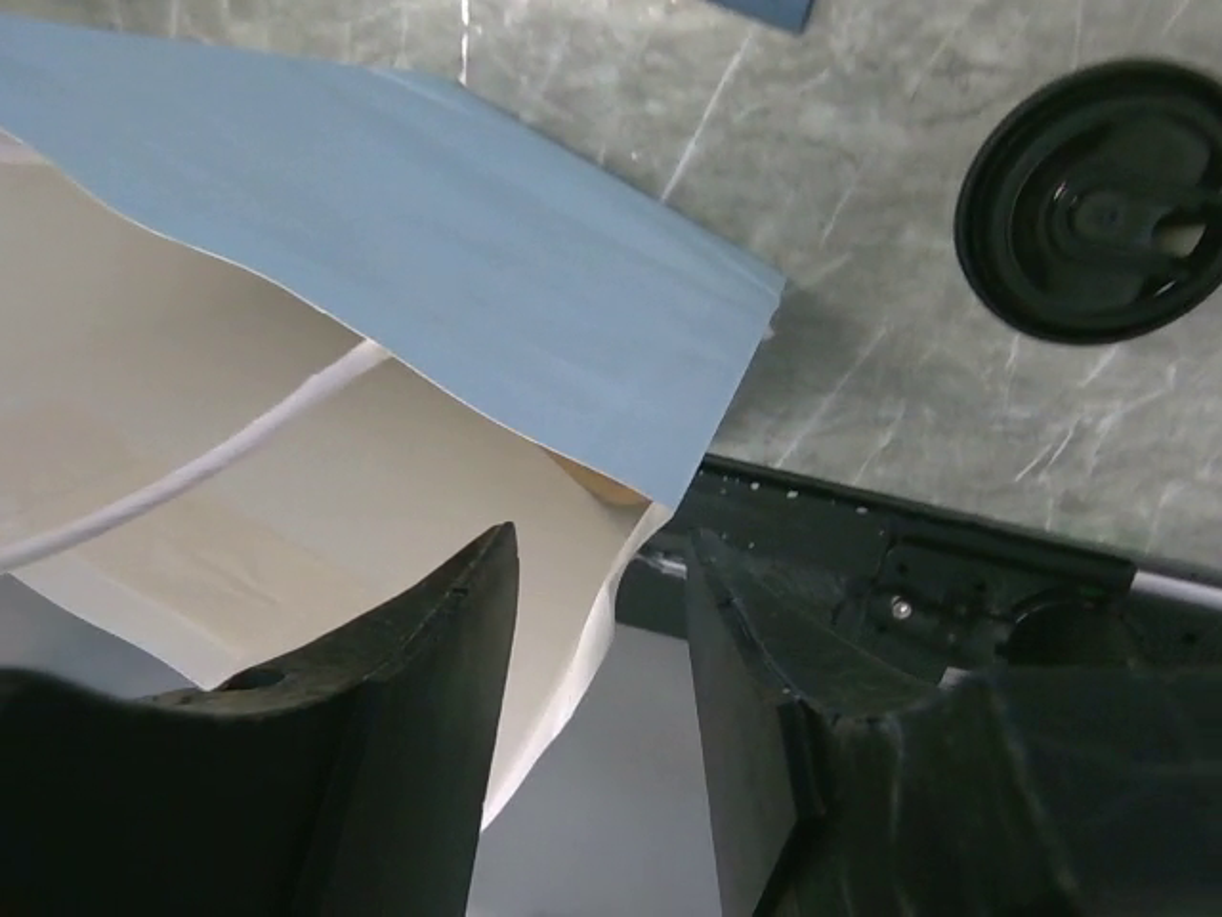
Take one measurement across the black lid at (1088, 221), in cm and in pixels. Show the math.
True size ≈ 8.5 cm
Endpoints: (1088, 69), (1088, 342)
Size in pixels = 342 − 69 = 273 px
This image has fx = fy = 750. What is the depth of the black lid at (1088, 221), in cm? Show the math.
Depth = focal length × true size / size in pixels = 750 × 8.5 / 273 = 23.4 cm
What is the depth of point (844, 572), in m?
0.42
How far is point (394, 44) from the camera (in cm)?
37.9
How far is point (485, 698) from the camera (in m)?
0.12
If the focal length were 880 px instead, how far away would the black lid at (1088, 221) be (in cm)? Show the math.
Depth = focal length × true size / size in pixels = 880 × 8.5 / 273 = 27.4 cm
